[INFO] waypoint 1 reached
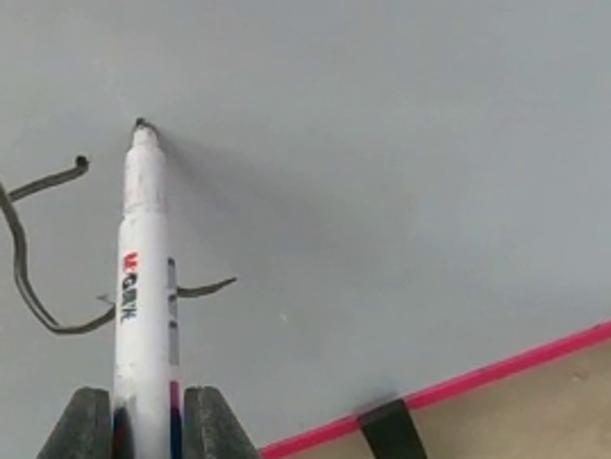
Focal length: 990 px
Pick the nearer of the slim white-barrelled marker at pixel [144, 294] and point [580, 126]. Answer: slim white-barrelled marker at pixel [144, 294]
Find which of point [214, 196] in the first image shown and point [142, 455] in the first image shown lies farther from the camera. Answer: point [214, 196] in the first image shown
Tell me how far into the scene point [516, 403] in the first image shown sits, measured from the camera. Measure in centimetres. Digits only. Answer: 28.7
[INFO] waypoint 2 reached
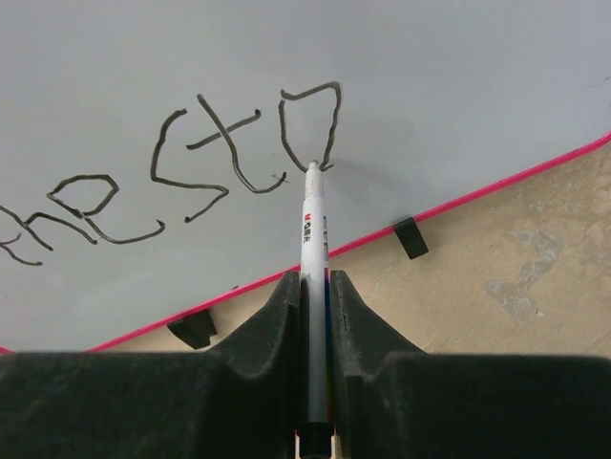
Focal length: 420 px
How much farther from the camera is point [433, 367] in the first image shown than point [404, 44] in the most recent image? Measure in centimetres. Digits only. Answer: 8.1
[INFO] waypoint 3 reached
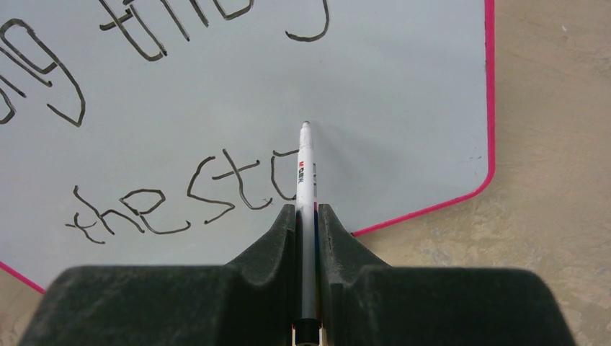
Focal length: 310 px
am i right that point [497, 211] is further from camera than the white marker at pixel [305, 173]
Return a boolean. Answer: true
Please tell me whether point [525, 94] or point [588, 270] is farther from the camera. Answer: point [525, 94]
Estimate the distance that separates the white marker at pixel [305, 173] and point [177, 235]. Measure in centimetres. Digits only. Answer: 15.3
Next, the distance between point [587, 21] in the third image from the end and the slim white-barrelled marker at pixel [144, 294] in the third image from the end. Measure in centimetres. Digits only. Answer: 9.5
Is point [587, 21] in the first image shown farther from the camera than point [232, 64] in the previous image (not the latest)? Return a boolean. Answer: true
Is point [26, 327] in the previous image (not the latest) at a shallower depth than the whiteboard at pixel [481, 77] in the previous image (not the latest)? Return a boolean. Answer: false
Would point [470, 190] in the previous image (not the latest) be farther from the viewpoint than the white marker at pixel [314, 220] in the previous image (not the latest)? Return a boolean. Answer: true
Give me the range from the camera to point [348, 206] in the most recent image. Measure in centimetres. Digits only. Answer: 24.3
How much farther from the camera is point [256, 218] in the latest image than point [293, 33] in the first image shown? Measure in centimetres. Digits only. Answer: 6.9
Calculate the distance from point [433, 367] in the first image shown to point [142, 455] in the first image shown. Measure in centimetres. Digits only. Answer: 13.7
